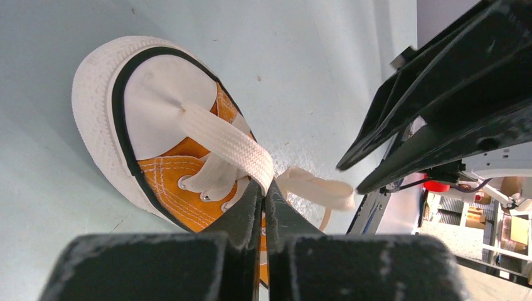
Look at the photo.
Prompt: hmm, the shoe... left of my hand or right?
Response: Left

